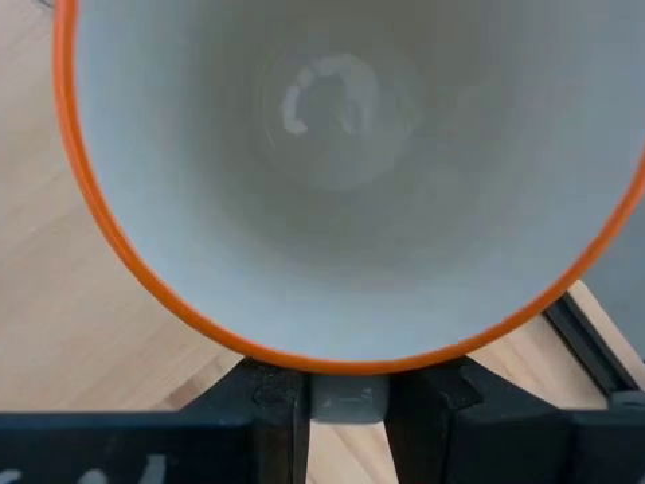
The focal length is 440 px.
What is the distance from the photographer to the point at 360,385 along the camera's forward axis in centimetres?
8.8

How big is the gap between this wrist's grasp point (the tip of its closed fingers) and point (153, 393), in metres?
0.134

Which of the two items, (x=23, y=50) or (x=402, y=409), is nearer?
(x=402, y=409)

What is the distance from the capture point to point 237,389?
0.064 meters

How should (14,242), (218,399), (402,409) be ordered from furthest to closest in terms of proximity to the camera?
(14,242), (402,409), (218,399)

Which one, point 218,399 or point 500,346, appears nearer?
point 218,399

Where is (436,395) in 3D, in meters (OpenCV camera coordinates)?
(0.017, 0.023, 0.067)

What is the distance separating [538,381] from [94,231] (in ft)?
1.099

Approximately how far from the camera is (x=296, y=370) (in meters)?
0.073

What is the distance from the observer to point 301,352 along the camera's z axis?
0.244 ft

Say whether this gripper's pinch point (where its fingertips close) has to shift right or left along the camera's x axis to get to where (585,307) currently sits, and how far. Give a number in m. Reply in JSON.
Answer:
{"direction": "right", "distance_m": 0.192}

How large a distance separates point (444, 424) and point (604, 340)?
0.336 metres

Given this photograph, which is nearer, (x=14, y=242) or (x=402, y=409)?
(x=402, y=409)

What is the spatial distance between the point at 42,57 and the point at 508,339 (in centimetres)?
35.5

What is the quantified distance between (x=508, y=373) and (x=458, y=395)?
322mm

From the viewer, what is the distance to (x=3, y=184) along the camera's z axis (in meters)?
0.198

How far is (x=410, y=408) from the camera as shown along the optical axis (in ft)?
0.257

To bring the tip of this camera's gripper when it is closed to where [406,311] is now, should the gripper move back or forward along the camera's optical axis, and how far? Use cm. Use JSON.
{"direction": "back", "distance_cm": 2.0}

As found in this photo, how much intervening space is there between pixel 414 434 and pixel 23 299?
0.650 ft

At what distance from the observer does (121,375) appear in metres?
0.200

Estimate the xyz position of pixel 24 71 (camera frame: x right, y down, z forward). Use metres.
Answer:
(-0.140, -0.080, 0.199)

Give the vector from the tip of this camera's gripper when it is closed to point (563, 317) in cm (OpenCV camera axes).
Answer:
(17.4, 3.8, 22.3)

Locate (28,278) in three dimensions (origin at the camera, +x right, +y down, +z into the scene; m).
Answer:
(-0.137, 0.017, 0.199)

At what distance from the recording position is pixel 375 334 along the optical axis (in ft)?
0.277

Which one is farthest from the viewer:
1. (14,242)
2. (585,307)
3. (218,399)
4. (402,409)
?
(585,307)

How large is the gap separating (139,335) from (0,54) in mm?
147

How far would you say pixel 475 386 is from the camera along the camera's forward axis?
0.066 meters
